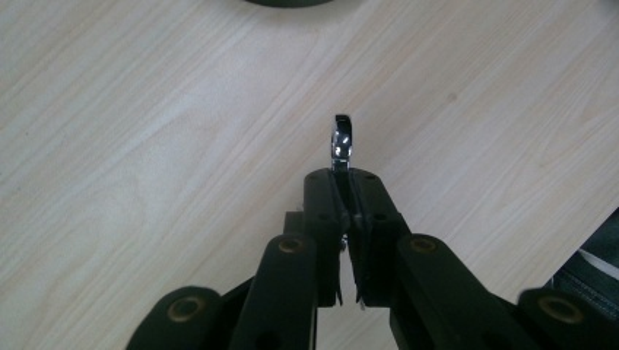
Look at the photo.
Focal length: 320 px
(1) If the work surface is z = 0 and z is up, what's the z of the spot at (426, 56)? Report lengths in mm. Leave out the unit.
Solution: 0
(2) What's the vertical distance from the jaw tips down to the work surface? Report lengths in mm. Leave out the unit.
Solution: 79
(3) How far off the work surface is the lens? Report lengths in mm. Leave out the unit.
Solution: 187
